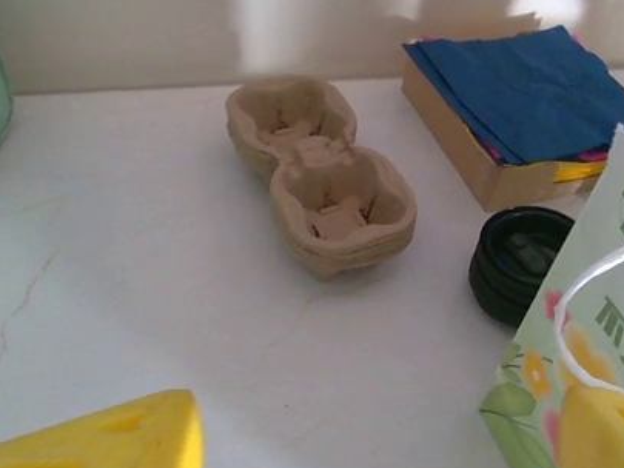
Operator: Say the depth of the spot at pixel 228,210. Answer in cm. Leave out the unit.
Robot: 54.7
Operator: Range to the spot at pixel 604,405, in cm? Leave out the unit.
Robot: 8.0
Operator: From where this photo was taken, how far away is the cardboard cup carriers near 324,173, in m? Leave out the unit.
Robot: 0.499
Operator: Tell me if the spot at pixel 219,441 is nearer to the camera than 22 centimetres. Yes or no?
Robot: No.
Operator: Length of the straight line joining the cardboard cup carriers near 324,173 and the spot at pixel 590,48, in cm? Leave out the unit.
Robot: 48.9
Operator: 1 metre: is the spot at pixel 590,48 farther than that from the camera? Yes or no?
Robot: No.
